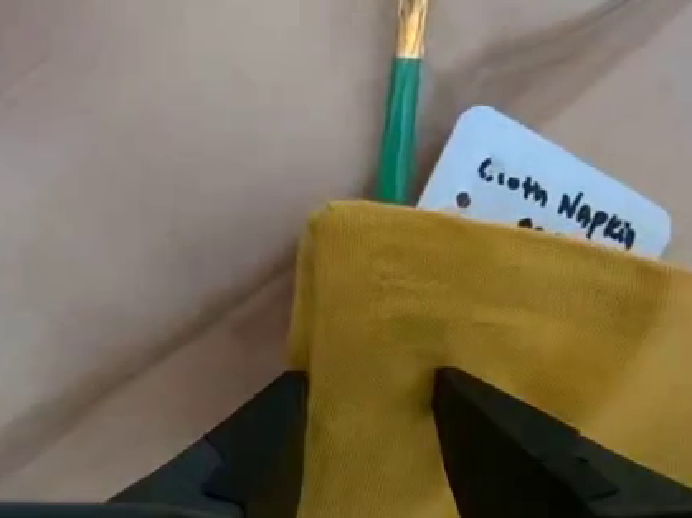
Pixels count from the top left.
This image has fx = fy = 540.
- Relative to the green handle at (402, 101), tell me if the white card at (545, 187) is right or left in the image.
- Right.
- For reaching the green handle at (402, 101), does the white card at (545, 187) go up or down in the picture?
- Up.
